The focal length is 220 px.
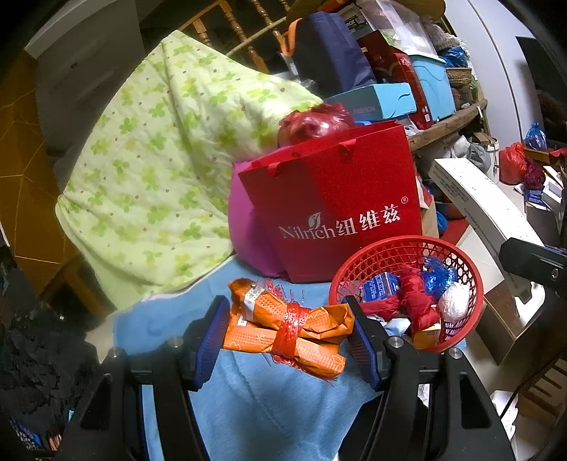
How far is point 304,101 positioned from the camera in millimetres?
609

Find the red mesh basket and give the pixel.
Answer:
[457,259]

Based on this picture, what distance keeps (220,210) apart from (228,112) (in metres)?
0.509

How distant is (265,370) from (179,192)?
0.964 metres

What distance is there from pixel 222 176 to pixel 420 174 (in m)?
1.016

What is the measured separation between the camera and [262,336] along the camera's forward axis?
3.90 inches

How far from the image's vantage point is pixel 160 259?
3.103 ft

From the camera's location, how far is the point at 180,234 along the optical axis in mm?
1020

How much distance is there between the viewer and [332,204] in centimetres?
36.8

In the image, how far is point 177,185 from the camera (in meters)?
1.006

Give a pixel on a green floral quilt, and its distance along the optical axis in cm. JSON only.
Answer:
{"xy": [159, 149], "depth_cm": 92.7}

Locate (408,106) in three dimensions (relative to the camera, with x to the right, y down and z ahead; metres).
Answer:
(0.413, -0.448, 0.524)

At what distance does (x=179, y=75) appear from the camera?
0.762 metres

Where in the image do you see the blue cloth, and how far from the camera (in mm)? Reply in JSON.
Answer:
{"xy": [269, 400], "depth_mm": 318}

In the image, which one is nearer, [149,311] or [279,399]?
[279,399]

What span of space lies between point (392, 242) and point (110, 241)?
47.93 inches

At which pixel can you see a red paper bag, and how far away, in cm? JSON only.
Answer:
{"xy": [340, 198], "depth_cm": 35.9}

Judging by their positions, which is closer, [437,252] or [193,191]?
[437,252]

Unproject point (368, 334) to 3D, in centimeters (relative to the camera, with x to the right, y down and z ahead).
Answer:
(3.6, 3.9, 8.1)

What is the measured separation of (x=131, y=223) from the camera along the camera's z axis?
0.932m

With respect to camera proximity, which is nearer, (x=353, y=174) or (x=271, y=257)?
(x=353, y=174)
